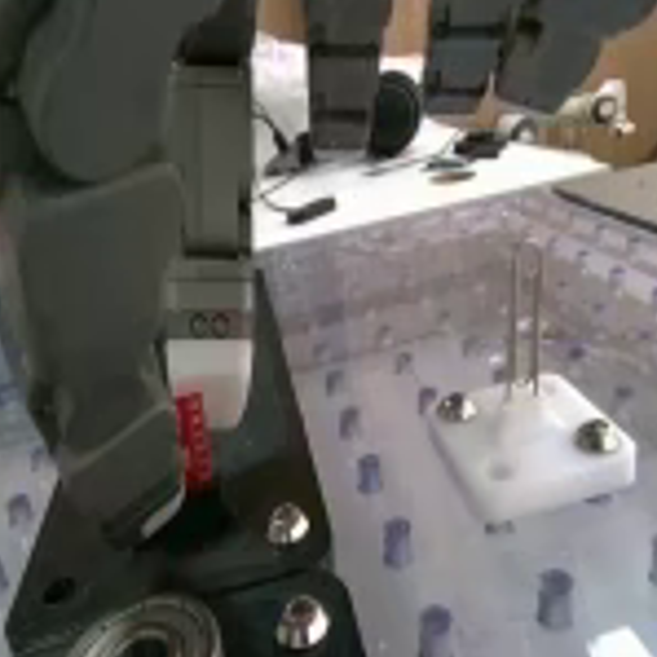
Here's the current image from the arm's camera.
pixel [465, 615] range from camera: 11.8cm
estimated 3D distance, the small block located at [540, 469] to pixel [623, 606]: 3.1cm
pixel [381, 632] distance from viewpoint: 11.7cm
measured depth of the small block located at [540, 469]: 14.1cm
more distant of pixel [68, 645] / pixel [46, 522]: pixel [46, 522]
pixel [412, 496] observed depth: 15.1cm
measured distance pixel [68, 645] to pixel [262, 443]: 6.4cm
